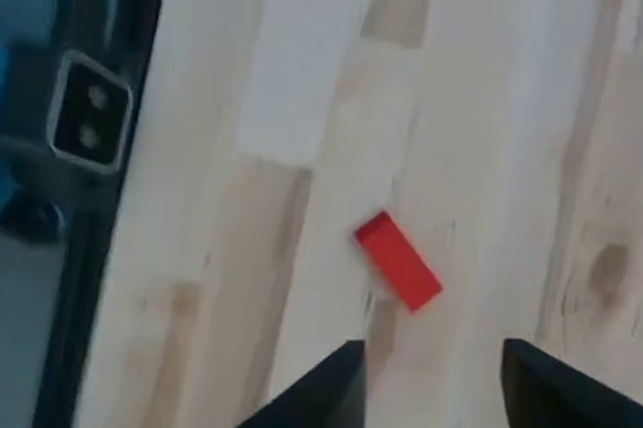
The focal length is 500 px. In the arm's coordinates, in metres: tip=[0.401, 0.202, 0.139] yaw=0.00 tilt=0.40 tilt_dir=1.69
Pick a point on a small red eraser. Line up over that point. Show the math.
Small red eraser: pixel (412, 281)
Spot straight below the gripper: (427, 322)
Error right in the picture ≈ -0.008 m
Error up in the picture ≈ 0.020 m
Picture right, in the arm's axes = (cos(yaw), sin(yaw)) = (cos(0.00), sin(0.00)) = (1.000, 0.000)
Picture up, in the arm's axes = (-sin(yaw), cos(yaw)) = (0.000, 1.000)
Move = error right * picture right + error up * picture up = -0.008 * (1.000, 0.000) + 0.020 * (0.000, 1.000) = (-0.008, 0.020) m
New position = tip + move = (0.401, 0.202) + (-0.008, 0.020) = (0.393, 0.222) m
Length of the move = sqrt((-0.008)^2 + 0.020^2) = 0.022 m
Lined up to begin with (within 0.02 m)? 0.022 >= 0.02, so no
